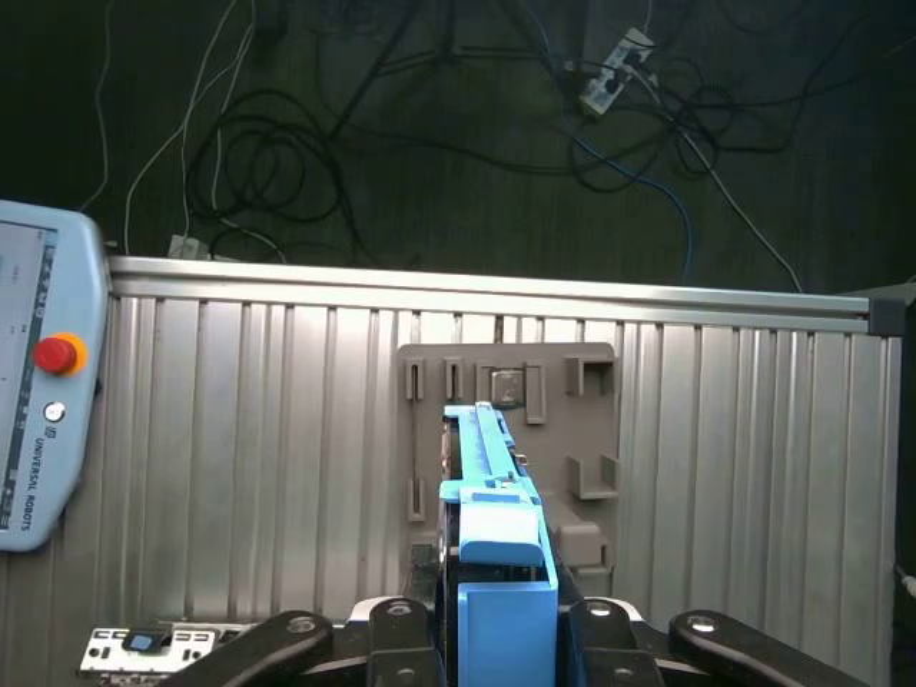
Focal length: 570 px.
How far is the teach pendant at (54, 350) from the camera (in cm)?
49.5
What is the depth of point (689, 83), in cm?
141.1
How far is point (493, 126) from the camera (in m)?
1.38
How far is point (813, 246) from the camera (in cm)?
143.7
